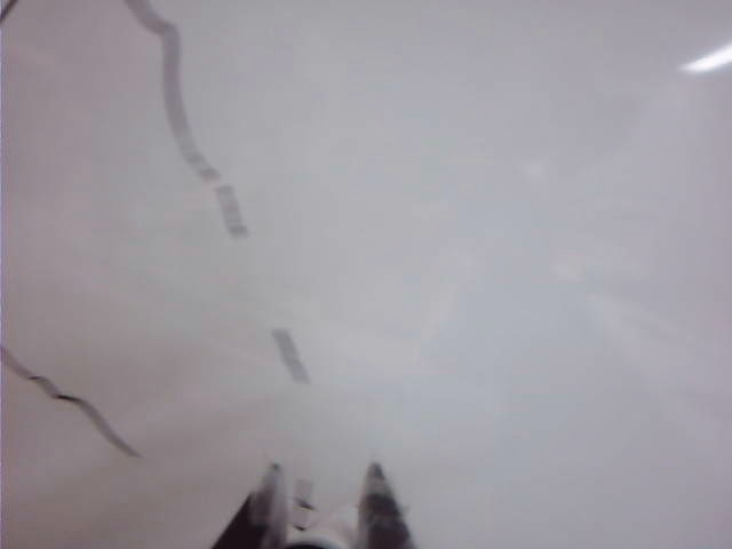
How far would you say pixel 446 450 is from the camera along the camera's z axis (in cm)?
23.2

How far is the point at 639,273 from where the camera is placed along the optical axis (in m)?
0.201

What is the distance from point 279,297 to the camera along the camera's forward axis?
0.776 ft

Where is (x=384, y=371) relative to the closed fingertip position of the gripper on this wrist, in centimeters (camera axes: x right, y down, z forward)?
(1.4, 0.7, 13.6)

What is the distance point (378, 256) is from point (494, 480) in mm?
112

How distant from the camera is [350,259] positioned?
0.740 ft

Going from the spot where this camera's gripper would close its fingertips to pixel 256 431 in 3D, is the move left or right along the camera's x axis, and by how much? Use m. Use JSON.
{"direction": "left", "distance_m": 0.047}

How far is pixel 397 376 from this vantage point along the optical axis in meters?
0.231

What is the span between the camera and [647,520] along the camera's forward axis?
219mm

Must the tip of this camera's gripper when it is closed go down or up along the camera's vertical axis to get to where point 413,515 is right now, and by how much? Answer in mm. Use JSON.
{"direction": "down", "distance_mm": 75}

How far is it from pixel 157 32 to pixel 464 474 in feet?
0.797

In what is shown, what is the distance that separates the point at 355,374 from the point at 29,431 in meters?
0.189

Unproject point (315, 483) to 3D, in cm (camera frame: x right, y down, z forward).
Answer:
(-2.7, 10.0, 24.9)

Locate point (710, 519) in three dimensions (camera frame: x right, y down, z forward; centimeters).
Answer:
(13.9, 10.2, 21.4)

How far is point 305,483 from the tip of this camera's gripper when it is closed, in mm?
169

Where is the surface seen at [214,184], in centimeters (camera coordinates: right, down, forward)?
(-7.2, -4.0, 23.9)

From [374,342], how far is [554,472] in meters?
0.095

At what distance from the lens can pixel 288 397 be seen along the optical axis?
0.801 ft

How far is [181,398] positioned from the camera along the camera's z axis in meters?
0.257

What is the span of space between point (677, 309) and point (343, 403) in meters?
0.143

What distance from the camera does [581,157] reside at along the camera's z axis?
0.199 metres

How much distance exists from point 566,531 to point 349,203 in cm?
17.1
